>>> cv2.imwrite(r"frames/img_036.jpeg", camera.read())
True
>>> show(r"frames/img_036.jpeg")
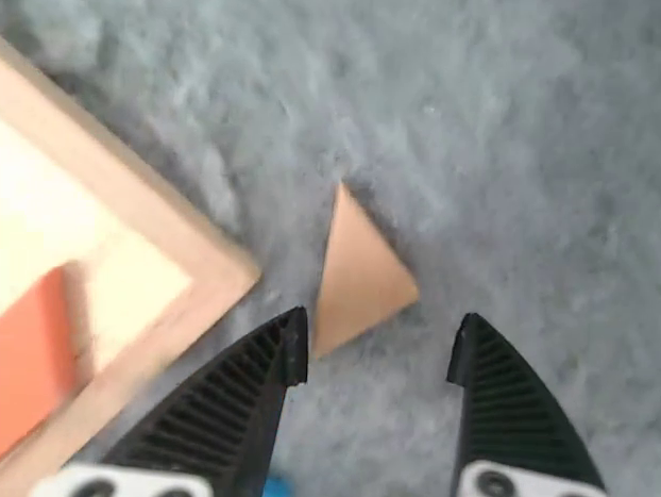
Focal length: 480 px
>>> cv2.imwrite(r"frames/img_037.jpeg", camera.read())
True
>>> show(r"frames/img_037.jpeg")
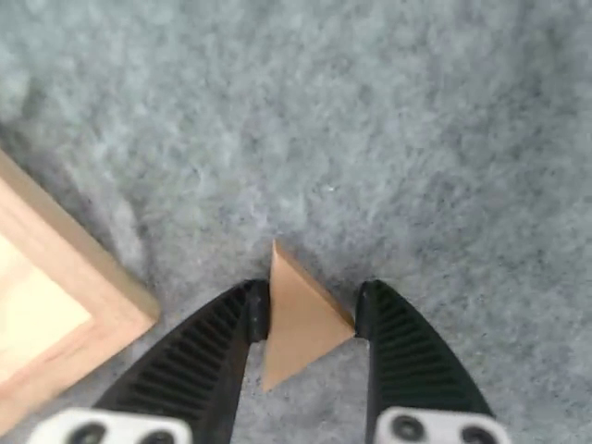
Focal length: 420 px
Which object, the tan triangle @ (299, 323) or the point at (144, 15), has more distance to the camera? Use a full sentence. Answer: Between the tan triangle @ (299, 323) and the point at (144, 15), the object deeper in the scene is the tan triangle @ (299, 323).
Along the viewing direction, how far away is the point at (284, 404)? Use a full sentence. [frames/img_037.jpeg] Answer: The point at (284, 404) lies at roughly 134mm from the camera.
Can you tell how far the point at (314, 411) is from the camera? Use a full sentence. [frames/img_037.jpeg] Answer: The depth of the point at (314, 411) is 136mm.
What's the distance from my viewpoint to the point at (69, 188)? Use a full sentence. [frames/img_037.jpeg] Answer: The depth of the point at (69, 188) is 101mm.
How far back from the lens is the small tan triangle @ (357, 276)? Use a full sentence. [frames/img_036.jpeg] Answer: From where the picture was taken, the small tan triangle @ (357, 276) is about 119mm away.
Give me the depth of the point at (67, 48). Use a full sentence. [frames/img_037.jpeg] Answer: The camera's distance to the point at (67, 48) comes out to 90mm.
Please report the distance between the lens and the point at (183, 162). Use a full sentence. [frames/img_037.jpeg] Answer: The point at (183, 162) lies at roughly 101mm from the camera.
